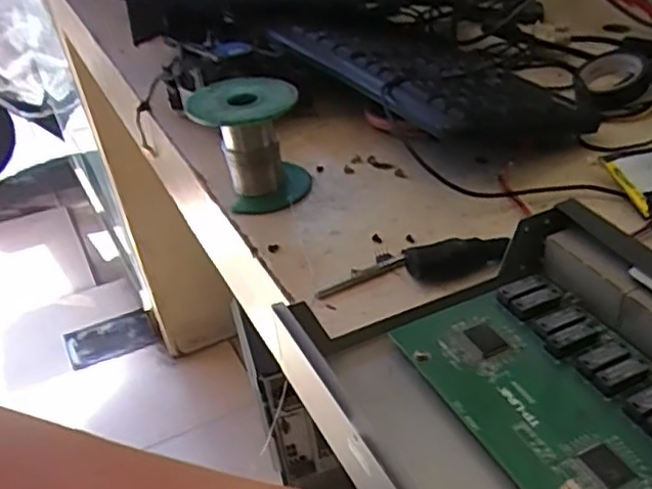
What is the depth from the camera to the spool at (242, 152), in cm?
44.9
